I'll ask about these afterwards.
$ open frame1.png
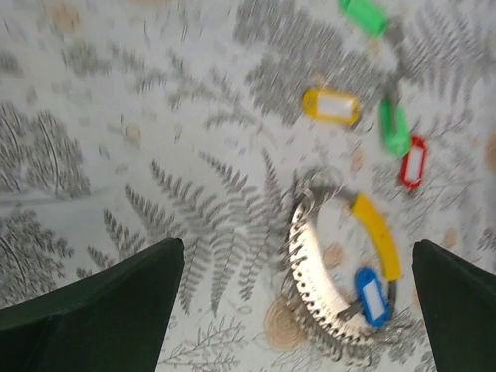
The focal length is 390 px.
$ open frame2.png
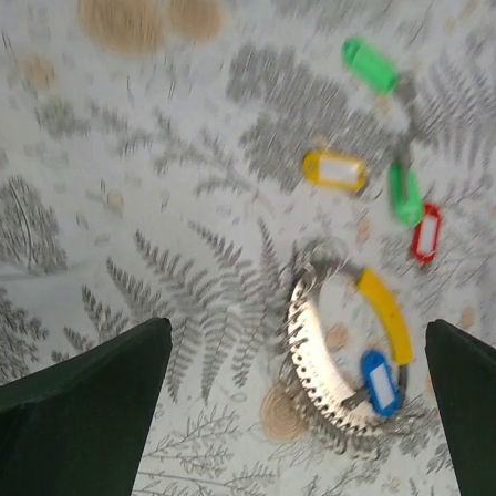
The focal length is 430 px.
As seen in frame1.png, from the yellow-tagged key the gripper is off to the left.
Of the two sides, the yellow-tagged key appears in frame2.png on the right.
